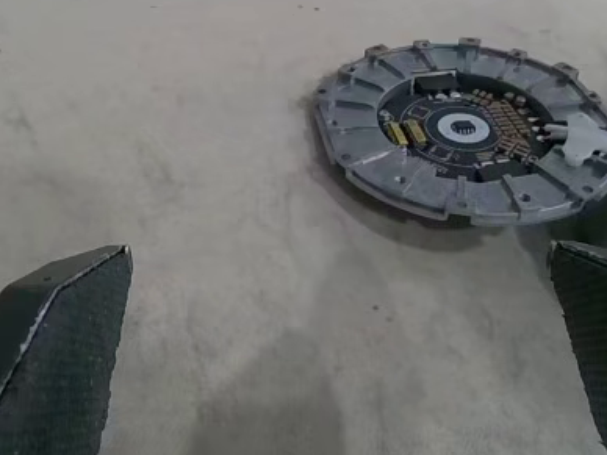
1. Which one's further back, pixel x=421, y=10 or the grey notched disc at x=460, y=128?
Pixel x=421, y=10.
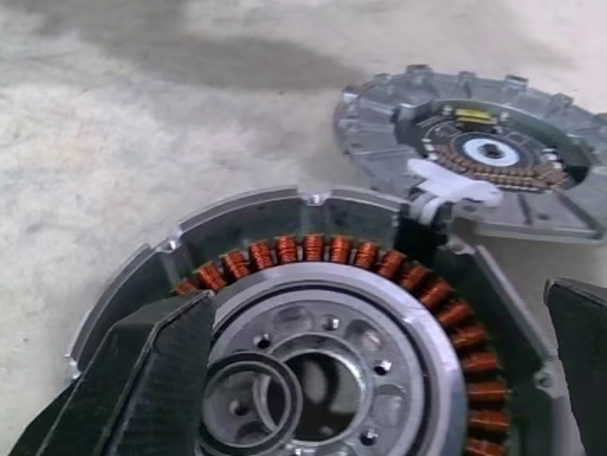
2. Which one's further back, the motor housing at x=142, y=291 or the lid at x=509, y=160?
The lid.
